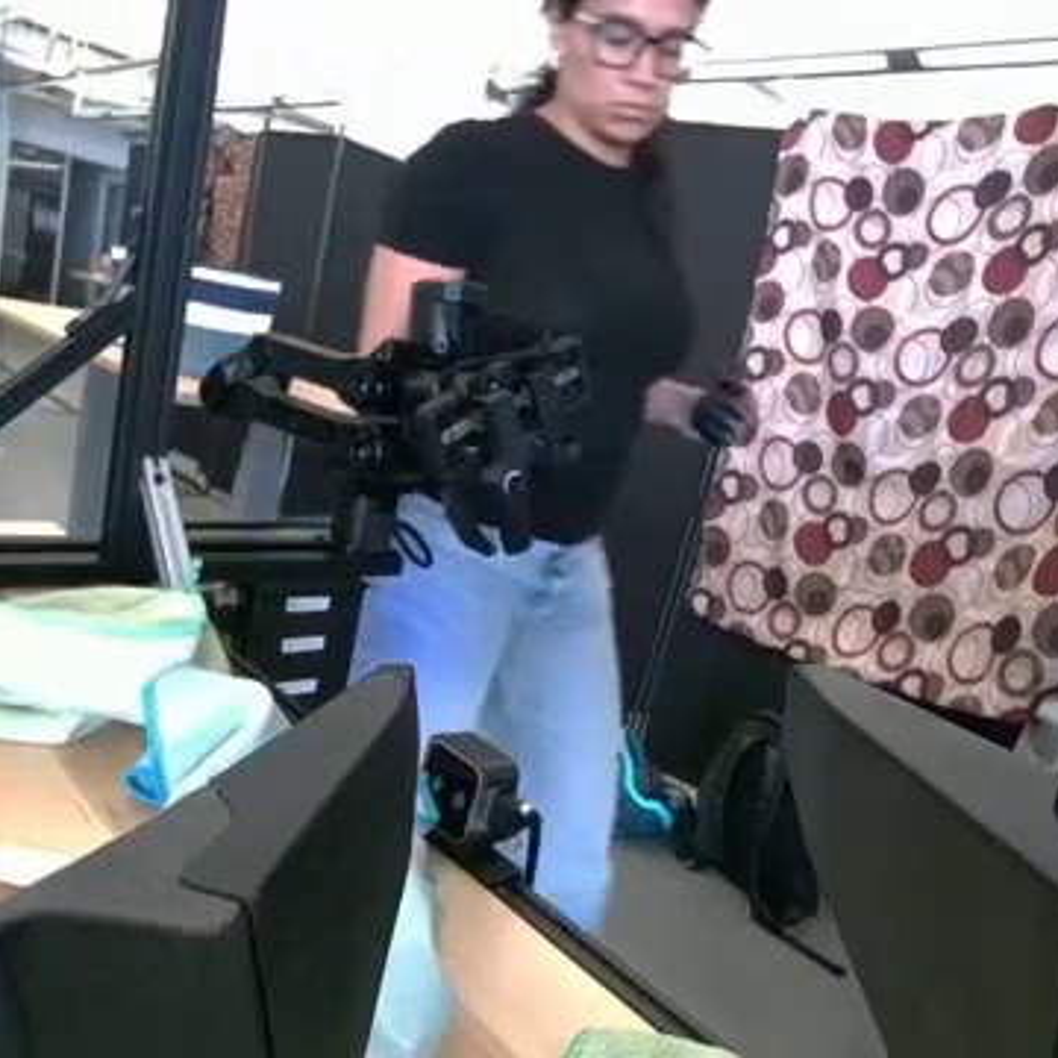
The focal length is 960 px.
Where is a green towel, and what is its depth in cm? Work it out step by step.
Location: (19, 671)
Opposite edges: (8, 738), (17, 600)
Apparent size = √((17 - 8)² + (738 - 600)²) = 138 px
Real size ≈ 7.8 cm
Depth = focal length × real size / apparent size = 960 × 7.8 / 138 = 54.3 cm
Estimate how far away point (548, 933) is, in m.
0.443
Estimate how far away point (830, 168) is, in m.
2.390
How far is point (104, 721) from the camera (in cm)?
53.2
